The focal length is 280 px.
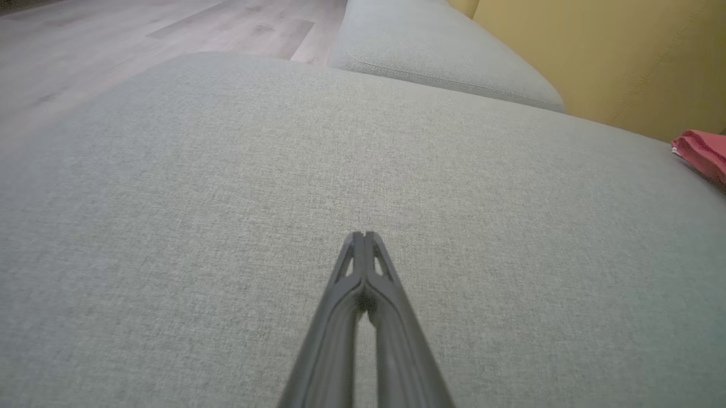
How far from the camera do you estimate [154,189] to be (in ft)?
0.598

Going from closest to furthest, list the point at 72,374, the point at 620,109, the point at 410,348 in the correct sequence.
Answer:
the point at 410,348 → the point at 72,374 → the point at 620,109

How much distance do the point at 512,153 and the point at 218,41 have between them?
5.657 ft

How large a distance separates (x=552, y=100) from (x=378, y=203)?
2.141ft

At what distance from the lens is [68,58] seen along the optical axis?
105.7 cm

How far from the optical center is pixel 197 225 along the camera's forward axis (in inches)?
6.66

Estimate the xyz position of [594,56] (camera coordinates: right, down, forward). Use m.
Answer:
(0.544, -0.378, 0.625)

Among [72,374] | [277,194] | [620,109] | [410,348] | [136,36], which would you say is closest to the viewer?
[410,348]

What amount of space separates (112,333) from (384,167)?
0.652 feet

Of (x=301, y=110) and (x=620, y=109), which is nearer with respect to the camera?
(x=301, y=110)

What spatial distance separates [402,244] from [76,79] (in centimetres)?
142.8

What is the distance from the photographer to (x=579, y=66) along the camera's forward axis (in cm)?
66.3

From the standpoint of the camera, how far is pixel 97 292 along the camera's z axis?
137mm

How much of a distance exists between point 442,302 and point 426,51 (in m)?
0.618

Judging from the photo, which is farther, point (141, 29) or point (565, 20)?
point (141, 29)

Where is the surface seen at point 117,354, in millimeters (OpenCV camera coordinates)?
(-115, 65, 123)

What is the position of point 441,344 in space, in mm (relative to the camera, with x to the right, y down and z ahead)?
(43, 70, 150)

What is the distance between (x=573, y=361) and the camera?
15.5cm

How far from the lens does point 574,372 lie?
0.152 meters

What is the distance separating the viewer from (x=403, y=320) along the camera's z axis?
67 millimetres

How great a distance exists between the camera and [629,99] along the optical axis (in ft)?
1.820

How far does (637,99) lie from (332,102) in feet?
2.185

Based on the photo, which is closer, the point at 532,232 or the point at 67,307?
the point at 67,307
